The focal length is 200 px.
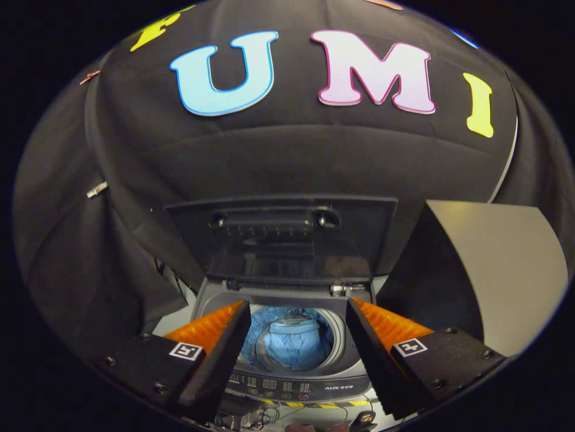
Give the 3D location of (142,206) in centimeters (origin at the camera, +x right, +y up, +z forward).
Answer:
(-63.3, 5.4, 68.3)

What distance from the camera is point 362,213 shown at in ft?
0.867

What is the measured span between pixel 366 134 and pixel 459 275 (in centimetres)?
47.0

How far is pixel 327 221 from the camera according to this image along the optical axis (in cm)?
28.1

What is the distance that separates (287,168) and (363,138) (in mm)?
238

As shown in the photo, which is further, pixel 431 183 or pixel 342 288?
pixel 431 183

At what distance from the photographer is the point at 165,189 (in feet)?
2.033

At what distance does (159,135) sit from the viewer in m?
0.478

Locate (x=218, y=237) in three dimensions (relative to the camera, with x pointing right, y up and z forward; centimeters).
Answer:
(-12.1, -4.3, 33.0)

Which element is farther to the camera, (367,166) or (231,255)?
(367,166)

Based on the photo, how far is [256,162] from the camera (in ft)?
1.790

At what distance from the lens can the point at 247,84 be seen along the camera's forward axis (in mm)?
390

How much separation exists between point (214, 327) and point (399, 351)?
105mm

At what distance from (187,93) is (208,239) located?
0.473 meters

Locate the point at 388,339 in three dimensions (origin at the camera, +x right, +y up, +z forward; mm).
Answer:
(53, -76, 75)

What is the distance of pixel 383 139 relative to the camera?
469mm

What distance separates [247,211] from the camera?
0.287m

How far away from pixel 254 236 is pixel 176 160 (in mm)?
454

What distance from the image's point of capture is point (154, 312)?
0.889 metres

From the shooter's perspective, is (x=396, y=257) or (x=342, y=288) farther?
(x=396, y=257)

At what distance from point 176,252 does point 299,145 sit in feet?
2.732

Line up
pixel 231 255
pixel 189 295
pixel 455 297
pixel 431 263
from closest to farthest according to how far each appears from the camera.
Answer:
pixel 455 297
pixel 431 263
pixel 231 255
pixel 189 295

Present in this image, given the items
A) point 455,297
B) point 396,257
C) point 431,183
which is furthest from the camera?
point 396,257
